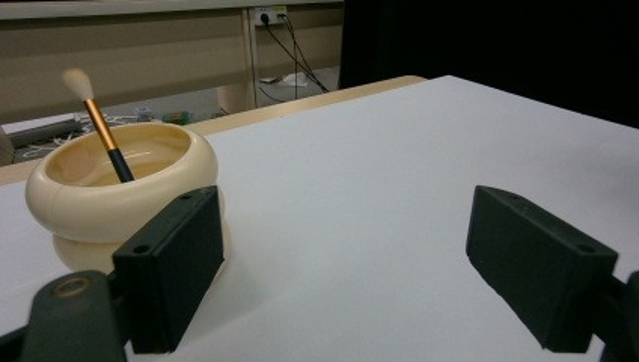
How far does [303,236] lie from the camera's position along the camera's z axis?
0.922 feet

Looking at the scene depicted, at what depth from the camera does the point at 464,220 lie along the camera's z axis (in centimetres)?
30.4

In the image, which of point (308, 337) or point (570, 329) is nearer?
point (570, 329)

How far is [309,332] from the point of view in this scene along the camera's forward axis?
20.7cm

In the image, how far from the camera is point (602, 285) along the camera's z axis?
0.065 meters

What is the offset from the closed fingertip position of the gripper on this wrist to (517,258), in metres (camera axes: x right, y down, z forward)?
(0.039, 0.012, -0.034)

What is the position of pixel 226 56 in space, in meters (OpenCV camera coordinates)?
(-0.448, -0.602, 1.575)

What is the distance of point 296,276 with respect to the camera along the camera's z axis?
244 millimetres

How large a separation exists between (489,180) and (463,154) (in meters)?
0.059

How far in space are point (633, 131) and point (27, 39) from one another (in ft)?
5.545

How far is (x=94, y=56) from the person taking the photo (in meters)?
1.278

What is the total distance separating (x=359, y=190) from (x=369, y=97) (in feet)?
0.952

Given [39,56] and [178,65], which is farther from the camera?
[178,65]

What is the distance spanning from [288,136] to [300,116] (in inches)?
2.81

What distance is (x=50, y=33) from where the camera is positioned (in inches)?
46.11

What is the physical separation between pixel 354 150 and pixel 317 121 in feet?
0.323

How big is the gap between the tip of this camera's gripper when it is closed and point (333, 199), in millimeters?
211

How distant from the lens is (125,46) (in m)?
1.321

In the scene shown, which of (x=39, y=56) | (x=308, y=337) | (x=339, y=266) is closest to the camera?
(x=308, y=337)

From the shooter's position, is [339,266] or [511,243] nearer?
[511,243]

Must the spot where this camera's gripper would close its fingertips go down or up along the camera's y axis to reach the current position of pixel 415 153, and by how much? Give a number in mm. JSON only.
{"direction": "up", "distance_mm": 43}

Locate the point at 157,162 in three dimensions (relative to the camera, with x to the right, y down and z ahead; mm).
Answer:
(-120, -14, 242)

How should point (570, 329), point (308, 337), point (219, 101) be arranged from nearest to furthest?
point (570, 329) < point (308, 337) < point (219, 101)

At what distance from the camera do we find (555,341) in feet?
0.227

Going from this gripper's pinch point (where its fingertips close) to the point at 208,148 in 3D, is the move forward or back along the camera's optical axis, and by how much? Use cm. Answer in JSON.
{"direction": "forward", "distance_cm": 9.3}

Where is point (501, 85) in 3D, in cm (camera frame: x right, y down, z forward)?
(58.9, -31.1, 105.4)

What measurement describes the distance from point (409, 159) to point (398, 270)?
0.182 meters
